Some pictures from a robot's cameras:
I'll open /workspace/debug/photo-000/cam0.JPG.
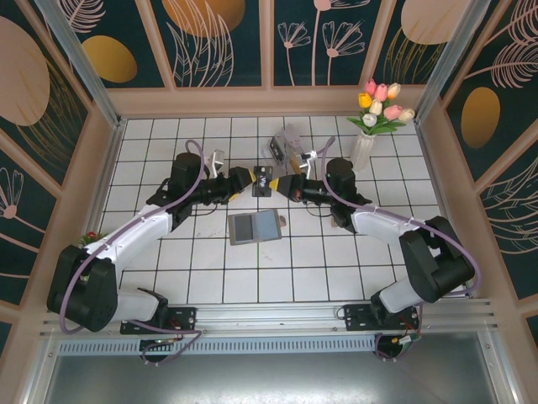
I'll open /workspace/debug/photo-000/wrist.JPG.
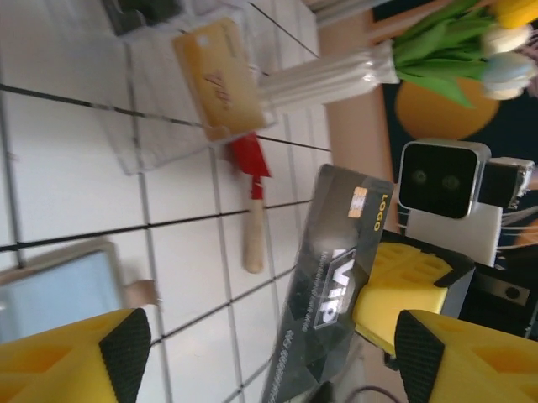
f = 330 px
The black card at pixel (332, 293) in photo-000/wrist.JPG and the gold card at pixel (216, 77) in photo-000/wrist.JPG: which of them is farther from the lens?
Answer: Looks like the gold card.
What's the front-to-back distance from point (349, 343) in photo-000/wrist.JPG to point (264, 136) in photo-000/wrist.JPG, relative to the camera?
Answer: Looks like 337 millimetres.
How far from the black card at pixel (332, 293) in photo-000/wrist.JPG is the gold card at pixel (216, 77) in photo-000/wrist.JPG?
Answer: ~213 millimetres
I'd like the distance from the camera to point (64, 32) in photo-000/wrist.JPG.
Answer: 242 millimetres.
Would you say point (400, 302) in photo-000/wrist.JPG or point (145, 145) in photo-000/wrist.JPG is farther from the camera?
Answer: Point (145, 145) in photo-000/wrist.JPG is more distant.
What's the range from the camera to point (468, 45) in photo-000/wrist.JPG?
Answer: Approximately 349 millimetres.
